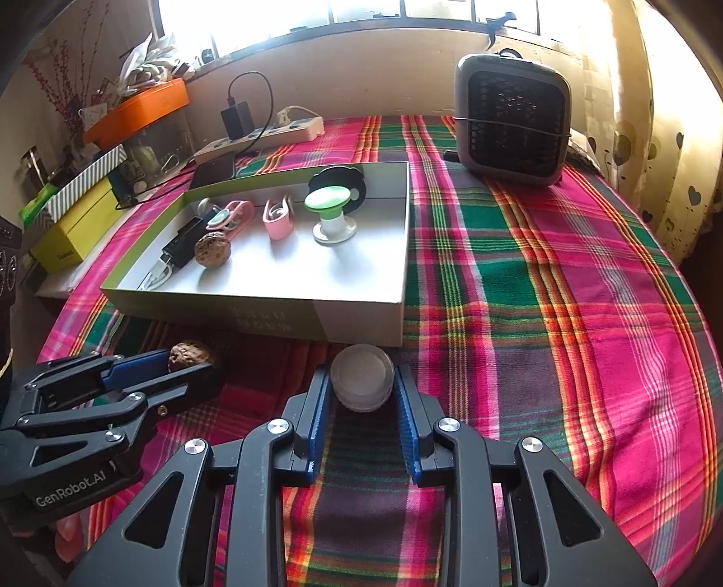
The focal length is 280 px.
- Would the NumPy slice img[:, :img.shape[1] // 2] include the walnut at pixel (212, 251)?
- Yes
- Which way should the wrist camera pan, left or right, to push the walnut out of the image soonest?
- Right
